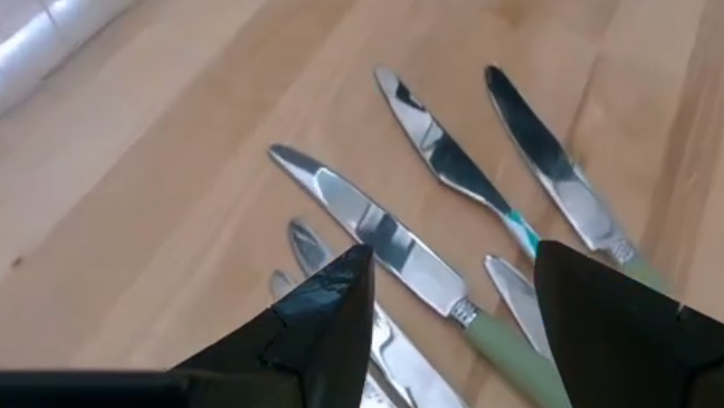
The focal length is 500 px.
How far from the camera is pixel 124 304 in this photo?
0.683 feet

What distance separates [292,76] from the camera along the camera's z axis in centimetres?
26.5

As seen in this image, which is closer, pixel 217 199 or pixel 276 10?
pixel 217 199

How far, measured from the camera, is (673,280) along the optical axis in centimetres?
20.3

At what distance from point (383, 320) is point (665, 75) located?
20.5 centimetres

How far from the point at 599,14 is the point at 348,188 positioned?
0.188m

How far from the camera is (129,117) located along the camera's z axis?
10.05 inches

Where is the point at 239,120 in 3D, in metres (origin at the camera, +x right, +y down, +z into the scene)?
(-0.060, -0.042, 0.252)

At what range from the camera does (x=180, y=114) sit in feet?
0.838

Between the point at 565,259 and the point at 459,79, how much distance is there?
187 millimetres

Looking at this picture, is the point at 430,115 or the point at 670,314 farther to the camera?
the point at 430,115

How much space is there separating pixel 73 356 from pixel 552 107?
23.7cm

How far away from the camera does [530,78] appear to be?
0.260m

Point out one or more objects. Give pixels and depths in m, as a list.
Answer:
- blue-patterned knife (451, 162): 0.235 m
- green-handled knife (417, 267): 0.210 m

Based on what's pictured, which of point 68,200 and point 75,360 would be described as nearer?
point 75,360

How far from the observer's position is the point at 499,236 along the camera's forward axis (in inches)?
8.52

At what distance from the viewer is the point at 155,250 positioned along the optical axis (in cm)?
22.0

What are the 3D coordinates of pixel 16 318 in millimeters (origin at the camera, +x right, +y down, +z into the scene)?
(-133, 44, 207)
